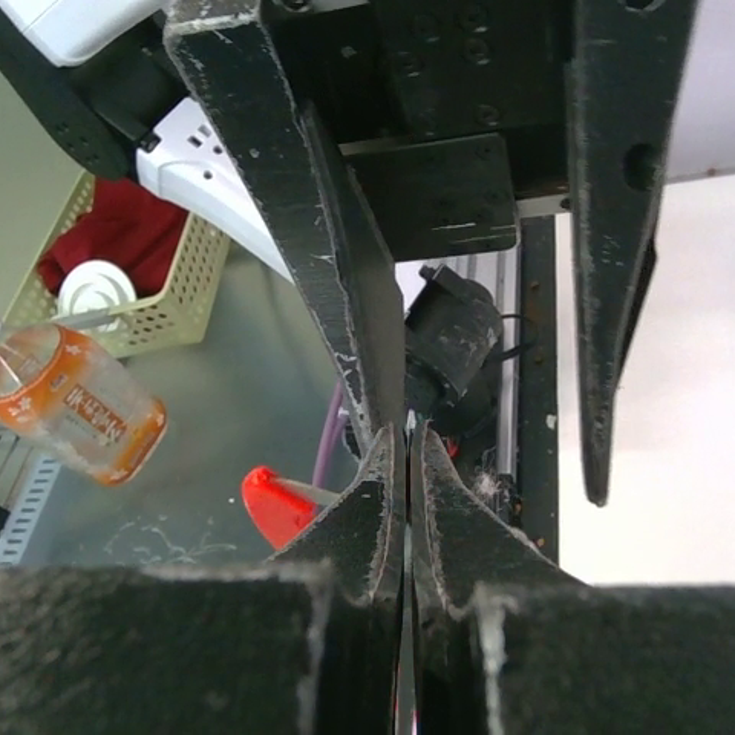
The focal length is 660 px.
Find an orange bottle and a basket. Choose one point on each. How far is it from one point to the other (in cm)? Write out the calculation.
Orange bottle: pixel (60, 391), depth ≈ 53.6 cm
Basket: pixel (160, 322), depth ≈ 68.1 cm
Offset across the image ≈ 7.1 cm
Depth offset = 68.1 − 53.6 = 14.5 cm
Straight-line distance = √(offset across the image² + depth offset²) = √(7.1² + 14.5²) = 16.1 cm
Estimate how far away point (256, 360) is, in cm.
67.2
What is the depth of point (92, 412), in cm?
56.6
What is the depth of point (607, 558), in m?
0.460
